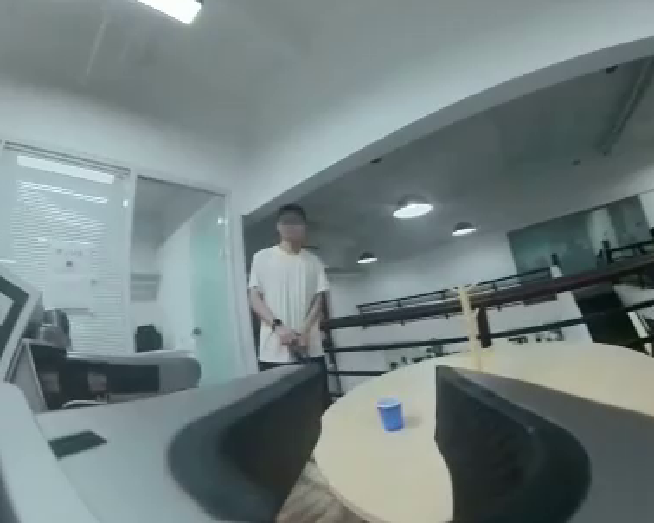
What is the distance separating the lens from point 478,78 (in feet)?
3.792

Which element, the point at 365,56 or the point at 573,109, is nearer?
the point at 365,56

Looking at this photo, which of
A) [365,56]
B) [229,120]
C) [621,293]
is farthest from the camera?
[621,293]

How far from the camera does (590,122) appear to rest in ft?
9.021

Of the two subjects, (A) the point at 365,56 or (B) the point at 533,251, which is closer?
(A) the point at 365,56

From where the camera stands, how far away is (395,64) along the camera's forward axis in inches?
60.67

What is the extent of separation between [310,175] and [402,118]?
845 mm

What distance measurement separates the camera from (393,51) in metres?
1.550

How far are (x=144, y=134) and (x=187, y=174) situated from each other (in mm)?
577

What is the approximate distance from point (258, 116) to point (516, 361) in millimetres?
3021

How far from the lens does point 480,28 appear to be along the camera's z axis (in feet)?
3.678

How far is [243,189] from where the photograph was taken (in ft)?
8.680

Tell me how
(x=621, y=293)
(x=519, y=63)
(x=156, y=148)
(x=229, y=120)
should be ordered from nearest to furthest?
(x=519, y=63)
(x=156, y=148)
(x=229, y=120)
(x=621, y=293)

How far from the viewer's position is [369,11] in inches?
66.96

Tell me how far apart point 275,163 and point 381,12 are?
1.632m

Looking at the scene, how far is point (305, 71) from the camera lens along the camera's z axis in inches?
84.86

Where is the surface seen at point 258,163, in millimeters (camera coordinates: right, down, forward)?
(-706, -961, 2536)

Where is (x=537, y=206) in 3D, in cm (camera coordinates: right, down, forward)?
(469.0, -118.2, 461.5)

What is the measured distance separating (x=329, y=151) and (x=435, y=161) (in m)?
2.914

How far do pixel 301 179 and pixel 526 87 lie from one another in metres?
1.746

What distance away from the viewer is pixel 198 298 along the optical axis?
2.564 meters

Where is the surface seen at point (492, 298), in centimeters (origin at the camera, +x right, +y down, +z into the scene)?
(84.8, 21.1, 118.7)

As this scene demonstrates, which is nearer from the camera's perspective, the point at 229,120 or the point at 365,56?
the point at 365,56
